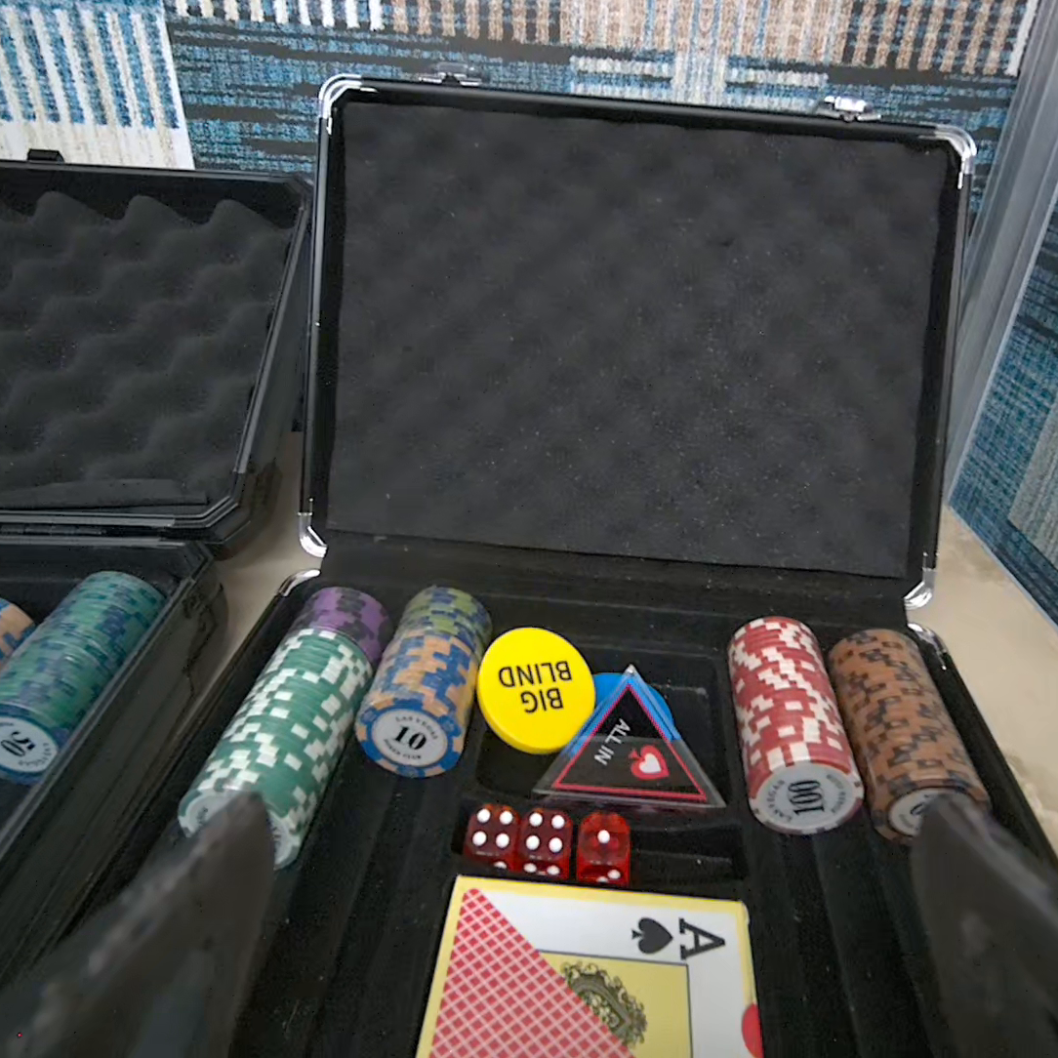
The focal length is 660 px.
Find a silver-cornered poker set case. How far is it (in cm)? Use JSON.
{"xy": [637, 346], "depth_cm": 31.9}
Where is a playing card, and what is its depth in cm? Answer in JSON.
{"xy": [585, 973], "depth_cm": 19.0}
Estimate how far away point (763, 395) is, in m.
0.319
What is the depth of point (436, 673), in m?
0.251
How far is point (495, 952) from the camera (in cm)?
19.4
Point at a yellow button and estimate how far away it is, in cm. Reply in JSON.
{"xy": [535, 689], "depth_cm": 26.8}
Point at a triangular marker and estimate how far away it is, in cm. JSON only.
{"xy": [626, 751], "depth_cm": 25.4}
